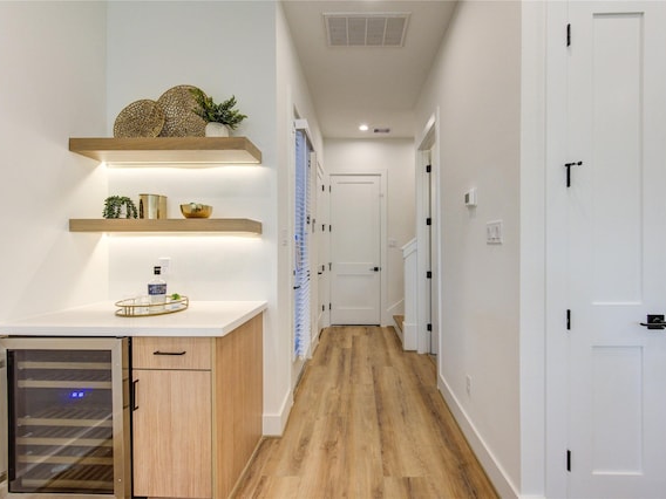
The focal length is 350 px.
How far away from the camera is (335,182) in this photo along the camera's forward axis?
5.43m

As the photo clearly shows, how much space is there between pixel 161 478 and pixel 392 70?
3.63 metres

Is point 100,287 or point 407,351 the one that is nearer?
point 100,287

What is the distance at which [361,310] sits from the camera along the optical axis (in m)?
5.42

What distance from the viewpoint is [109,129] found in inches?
91.4

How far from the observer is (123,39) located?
2317 mm

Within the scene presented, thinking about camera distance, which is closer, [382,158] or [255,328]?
[255,328]

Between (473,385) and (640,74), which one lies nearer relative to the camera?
(640,74)

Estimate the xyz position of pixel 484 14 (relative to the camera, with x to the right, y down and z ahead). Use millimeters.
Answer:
(865, -1334, 1966)

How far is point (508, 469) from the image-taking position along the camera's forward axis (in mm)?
1623

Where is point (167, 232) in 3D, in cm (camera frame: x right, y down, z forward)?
(-99, -10, 214)

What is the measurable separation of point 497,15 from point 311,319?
3.06 metres

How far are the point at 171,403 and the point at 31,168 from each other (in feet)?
4.38

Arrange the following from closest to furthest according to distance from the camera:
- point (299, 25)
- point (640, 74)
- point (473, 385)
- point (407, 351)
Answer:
point (640, 74), point (473, 385), point (299, 25), point (407, 351)

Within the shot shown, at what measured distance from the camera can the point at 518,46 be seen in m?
1.53

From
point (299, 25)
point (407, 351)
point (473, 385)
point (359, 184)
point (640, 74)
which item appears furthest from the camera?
point (359, 184)

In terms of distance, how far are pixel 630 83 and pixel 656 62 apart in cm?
14

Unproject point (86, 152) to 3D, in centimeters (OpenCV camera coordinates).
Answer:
(-141, -55, 207)

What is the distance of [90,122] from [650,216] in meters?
2.99

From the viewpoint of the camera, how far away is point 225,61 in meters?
2.28

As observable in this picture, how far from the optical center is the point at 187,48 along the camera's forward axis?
2304mm

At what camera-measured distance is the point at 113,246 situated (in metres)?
2.32

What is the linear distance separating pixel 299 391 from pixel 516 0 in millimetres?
2967
